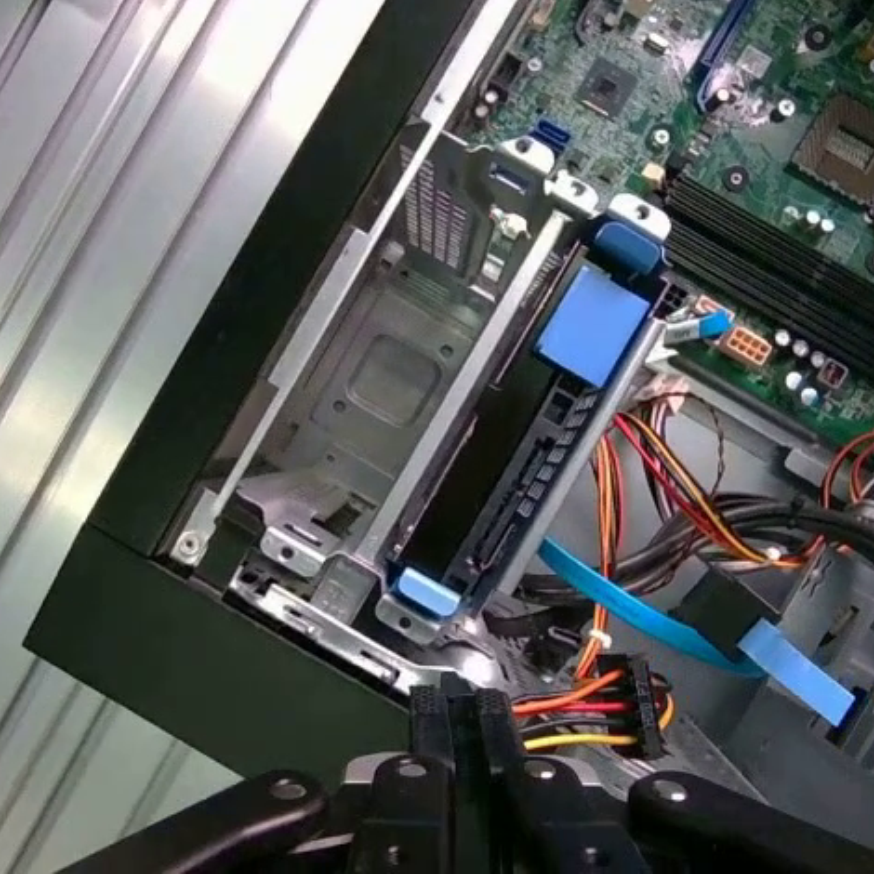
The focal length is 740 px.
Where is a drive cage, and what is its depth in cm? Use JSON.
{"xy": [357, 382], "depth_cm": 34.9}
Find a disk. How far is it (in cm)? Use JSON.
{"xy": [536, 449], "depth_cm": 19.8}
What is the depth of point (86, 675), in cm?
18.0
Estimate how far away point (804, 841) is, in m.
0.095
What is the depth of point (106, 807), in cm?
35.7
